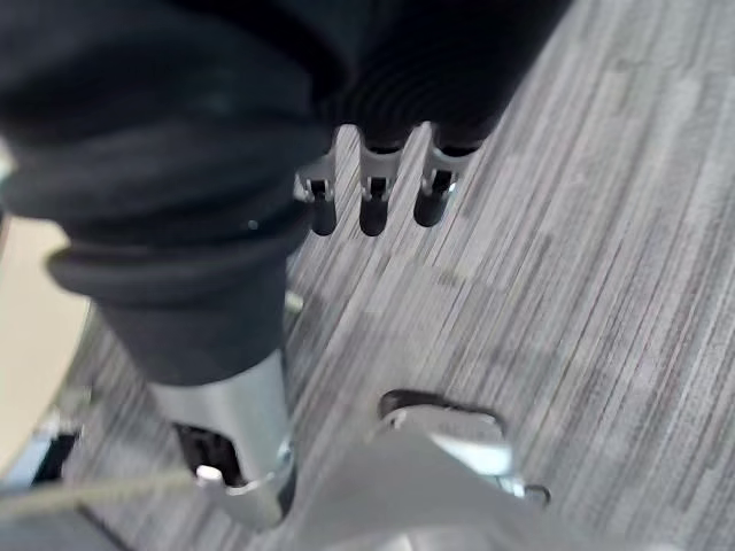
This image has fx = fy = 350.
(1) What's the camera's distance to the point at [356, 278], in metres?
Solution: ~0.675m
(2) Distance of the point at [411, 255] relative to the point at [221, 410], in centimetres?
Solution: ~60.4cm
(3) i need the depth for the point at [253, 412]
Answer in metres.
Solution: ~0.069m
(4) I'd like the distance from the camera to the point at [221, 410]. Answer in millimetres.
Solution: ~64mm
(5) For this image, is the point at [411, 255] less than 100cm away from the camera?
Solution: yes
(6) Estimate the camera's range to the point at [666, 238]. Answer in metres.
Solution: ~0.520m
